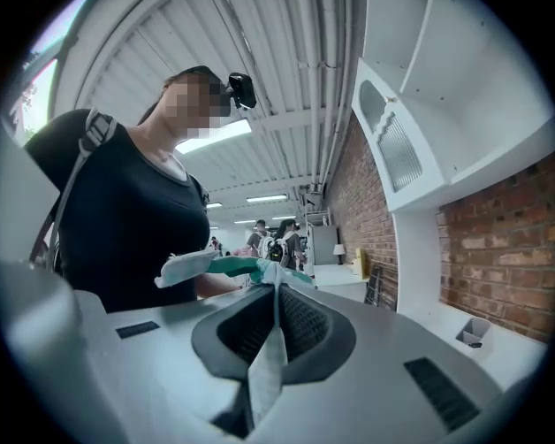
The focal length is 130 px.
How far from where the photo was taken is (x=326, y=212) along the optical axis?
3194 millimetres

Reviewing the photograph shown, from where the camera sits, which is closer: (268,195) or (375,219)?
(375,219)

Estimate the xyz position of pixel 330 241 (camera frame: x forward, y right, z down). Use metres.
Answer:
(2.523, 1.058, 0.396)

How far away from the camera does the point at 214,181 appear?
11.236 ft

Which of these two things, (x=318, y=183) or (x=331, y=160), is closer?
(x=331, y=160)

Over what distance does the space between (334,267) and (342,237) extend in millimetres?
630

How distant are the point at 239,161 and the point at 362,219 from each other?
8.487ft

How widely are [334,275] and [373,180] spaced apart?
1.19m

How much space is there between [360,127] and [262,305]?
5.447 ft

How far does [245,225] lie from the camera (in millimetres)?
4340

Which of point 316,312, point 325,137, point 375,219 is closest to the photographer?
point 316,312

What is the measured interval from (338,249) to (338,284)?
115.7cm

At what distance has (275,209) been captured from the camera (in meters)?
4.21

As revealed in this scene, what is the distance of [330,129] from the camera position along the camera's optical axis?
1415 mm

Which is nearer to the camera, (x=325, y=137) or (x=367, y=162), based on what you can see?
(x=367, y=162)

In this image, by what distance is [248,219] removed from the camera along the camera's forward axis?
4453mm

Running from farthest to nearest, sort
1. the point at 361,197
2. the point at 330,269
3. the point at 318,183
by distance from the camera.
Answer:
1. the point at 318,183
2. the point at 330,269
3. the point at 361,197

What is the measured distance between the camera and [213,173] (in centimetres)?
306.1

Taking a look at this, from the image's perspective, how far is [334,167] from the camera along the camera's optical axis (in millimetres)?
2361

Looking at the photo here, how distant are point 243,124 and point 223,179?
87.62 inches

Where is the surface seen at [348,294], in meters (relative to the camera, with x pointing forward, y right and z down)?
(1.152, 0.711, 0.735)

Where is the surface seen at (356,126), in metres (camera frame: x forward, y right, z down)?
(1.137, 0.858, -1.033)

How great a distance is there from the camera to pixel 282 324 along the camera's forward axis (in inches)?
3.74
